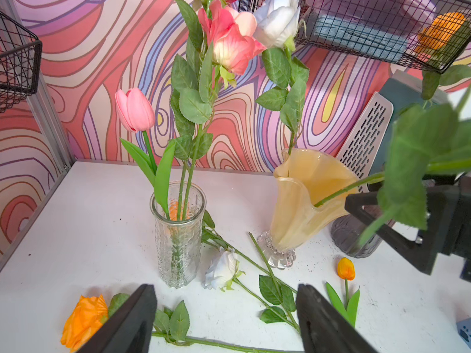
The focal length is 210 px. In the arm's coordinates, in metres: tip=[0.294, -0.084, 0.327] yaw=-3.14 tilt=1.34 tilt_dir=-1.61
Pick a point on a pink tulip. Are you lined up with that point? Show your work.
Pink tulip: at (134, 110)
Going straight down, the gripper lands: below the picture
Offset right in the picture: about -0.094 m
Offset up in the picture: about 0.166 m
Picture right, in the arm's axes = (cos(yaw), sin(yaw)) = (cos(-3.14), sin(-3.14)) = (-1.000, -0.002)
Picture up, in the arm's axes = (-sin(yaw), cos(yaw)) = (0.002, -1.000)
Move = offset right * picture right + offset up * picture up = -0.094 * (-1.000, -0.002) + 0.166 * (0.002, -1.000) = (0.094, -0.166) m
Target = tip + move = (0.294, -0.084) + (0.094, -0.166) = (0.388, -0.250) m
Distance to move = sqrt(0.094^2 + (-0.166)^2) = 0.191 m
Lined up (within 0.02 m)? 0.191 >= 0.02, so no
